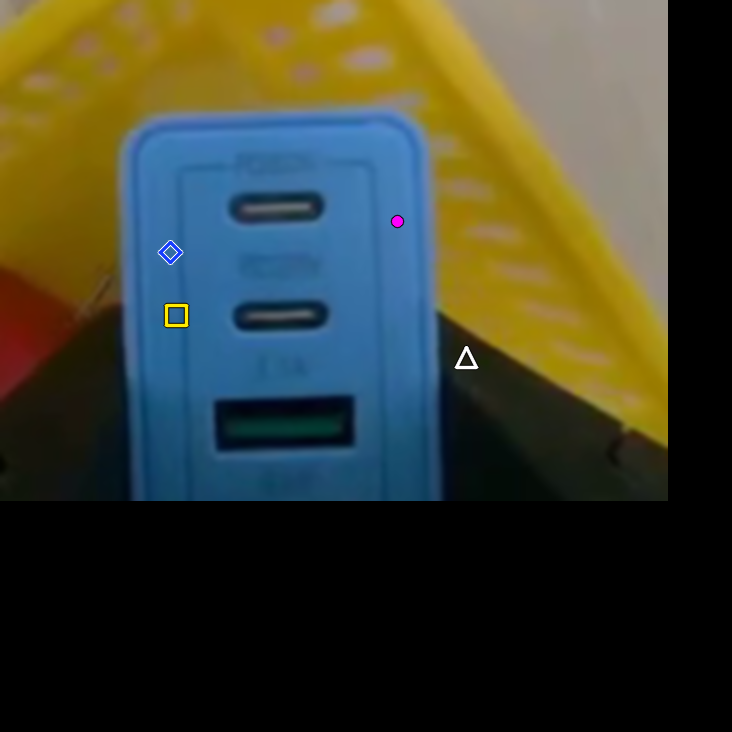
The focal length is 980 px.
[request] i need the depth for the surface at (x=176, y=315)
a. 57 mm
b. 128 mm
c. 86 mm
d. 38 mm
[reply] c. 86 mm
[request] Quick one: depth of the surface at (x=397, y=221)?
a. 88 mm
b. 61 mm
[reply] a. 88 mm
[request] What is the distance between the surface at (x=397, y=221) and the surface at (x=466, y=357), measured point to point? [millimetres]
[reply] 15 mm
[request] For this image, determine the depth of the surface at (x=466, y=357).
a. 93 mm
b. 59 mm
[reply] a. 93 mm
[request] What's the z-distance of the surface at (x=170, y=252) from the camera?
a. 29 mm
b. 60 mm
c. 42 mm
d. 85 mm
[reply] d. 85 mm
